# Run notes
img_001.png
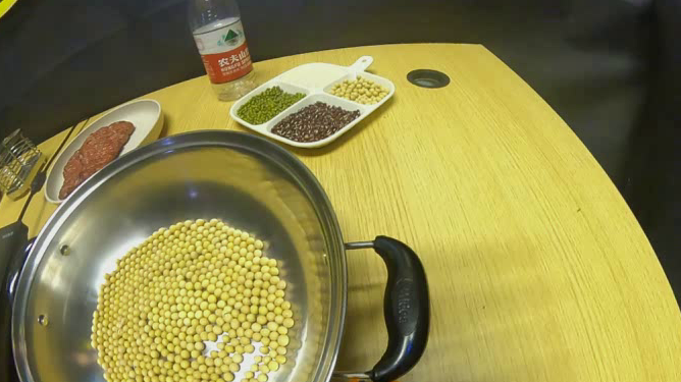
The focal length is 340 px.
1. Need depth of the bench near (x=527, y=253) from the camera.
201 millimetres or so.
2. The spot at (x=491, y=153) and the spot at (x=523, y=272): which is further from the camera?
the spot at (x=491, y=153)
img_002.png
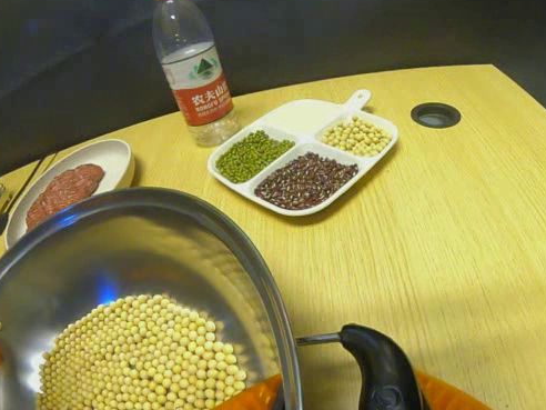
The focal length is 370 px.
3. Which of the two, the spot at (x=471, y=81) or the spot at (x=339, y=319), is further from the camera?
The spot at (x=471, y=81) sits farther back.
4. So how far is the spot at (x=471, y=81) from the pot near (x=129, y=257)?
Roughly 441 millimetres in a straight line.
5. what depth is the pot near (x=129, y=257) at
Close to 240 millimetres.
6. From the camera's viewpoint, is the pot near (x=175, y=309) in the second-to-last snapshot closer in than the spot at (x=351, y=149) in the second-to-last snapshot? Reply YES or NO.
YES
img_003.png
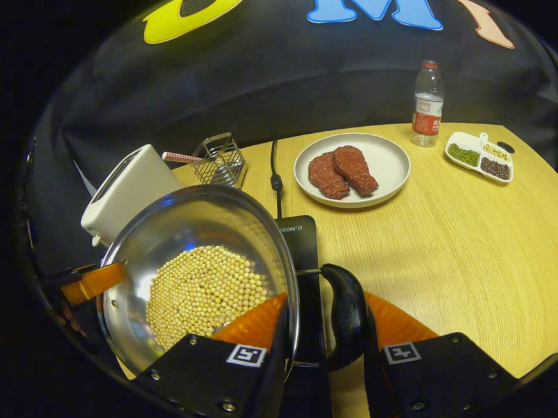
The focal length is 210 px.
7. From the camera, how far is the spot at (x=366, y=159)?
Somewhere near 361 millimetres.
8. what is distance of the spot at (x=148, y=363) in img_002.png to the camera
Around 198 millimetres.
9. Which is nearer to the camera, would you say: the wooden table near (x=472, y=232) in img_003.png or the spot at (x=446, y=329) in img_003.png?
The spot at (x=446, y=329) in img_003.png, I think.
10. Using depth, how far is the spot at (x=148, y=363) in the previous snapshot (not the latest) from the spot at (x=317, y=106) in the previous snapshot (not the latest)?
Just about 331 millimetres.
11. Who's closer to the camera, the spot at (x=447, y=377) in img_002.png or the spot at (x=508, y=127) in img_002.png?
The closer one is the spot at (x=447, y=377) in img_002.png.
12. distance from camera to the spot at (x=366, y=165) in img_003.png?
332 millimetres.
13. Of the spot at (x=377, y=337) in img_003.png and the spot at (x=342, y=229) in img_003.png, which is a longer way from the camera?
The spot at (x=342, y=229) in img_003.png, it's more distant.
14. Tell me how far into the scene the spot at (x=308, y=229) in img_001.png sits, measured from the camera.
Looks like 188 millimetres.
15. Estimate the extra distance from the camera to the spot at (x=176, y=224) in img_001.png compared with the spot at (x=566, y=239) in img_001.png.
Roughly 48 millimetres.
